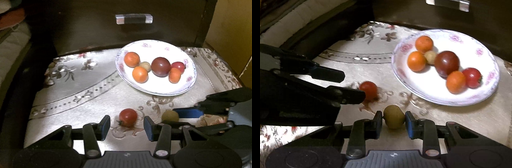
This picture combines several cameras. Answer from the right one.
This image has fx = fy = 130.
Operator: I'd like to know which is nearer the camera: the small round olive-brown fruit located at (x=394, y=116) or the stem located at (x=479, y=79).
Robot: the small round olive-brown fruit
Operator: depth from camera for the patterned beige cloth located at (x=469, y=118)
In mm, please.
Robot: 155 mm
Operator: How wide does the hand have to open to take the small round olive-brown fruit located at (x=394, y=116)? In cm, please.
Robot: 2.1 cm
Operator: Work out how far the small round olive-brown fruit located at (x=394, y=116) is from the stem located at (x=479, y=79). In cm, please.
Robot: 13.2 cm
